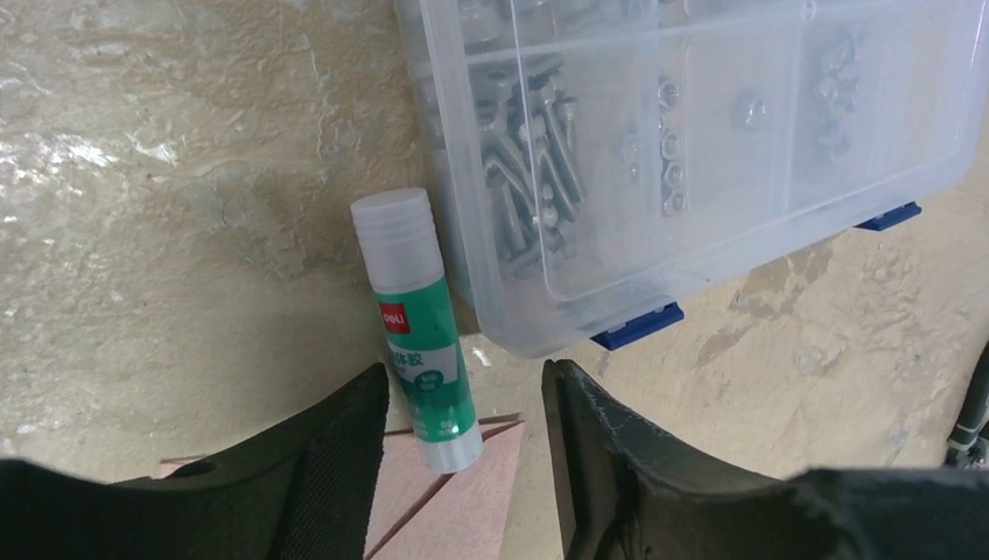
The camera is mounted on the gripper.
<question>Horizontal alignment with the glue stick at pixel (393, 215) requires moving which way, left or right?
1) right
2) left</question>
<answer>2</answer>
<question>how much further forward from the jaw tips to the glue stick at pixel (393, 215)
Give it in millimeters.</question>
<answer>12 mm.</answer>
